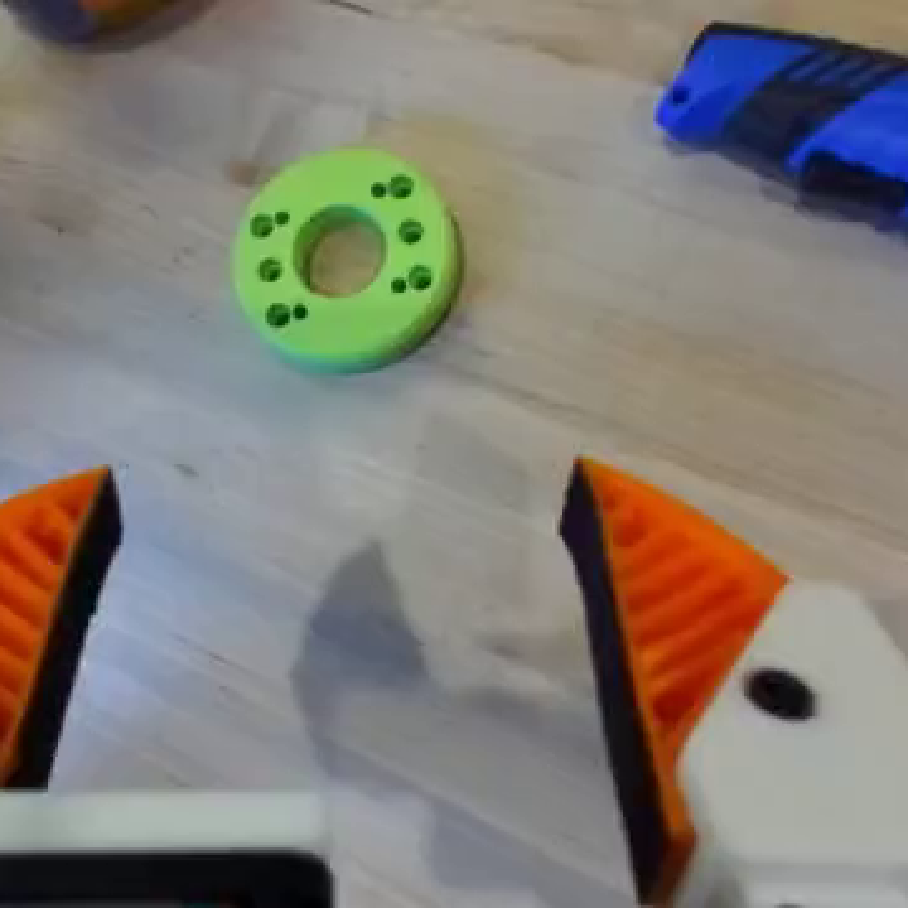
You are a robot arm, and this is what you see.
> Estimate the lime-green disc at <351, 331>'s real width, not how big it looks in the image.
About 89 millimeters.
